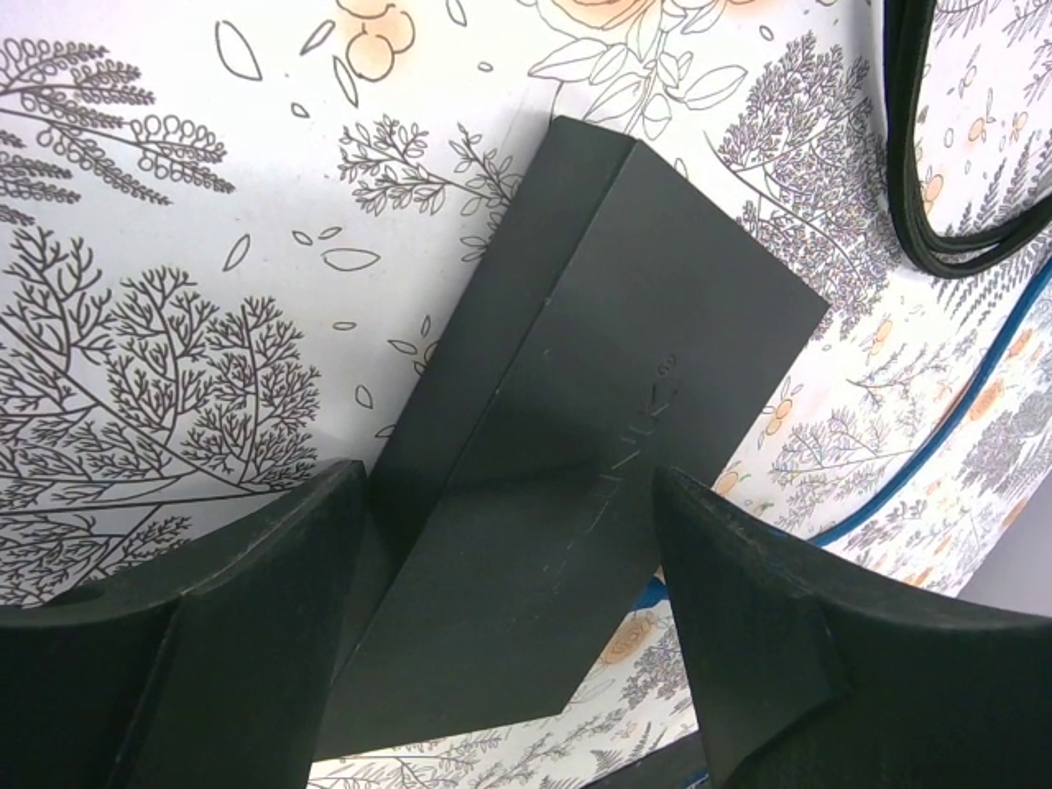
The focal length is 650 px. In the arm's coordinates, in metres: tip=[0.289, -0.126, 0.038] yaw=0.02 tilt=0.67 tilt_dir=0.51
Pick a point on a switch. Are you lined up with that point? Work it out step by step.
Switch: pixel (576, 413)
Where the gripper would land if lowered vertically: (507, 478)
Gap right in the picture ≈ 0.014 m
Gap up in the picture ≈ 0.016 m
Picture right, in the arm's axes = (cos(yaw), sin(yaw)) = (cos(0.02), sin(0.02)) = (1.000, 0.020)
Picture up, in the arm's axes = (-sin(yaw), cos(yaw)) = (-0.020, 1.000)
Move = gap right · picture right + gap up · picture up = 0.014 · (1.000, 0.020) + 0.016 · (-0.020, 1.000) = (0.014, 0.016) m
Target = tip + move = (0.289, -0.126) + (0.014, 0.016) = (0.303, -0.110) m
Length of the move = √(0.014² + 0.016²) = 0.021 m
Lined up (within 0.02 m)? 0.021 ≥ 0.02, so no
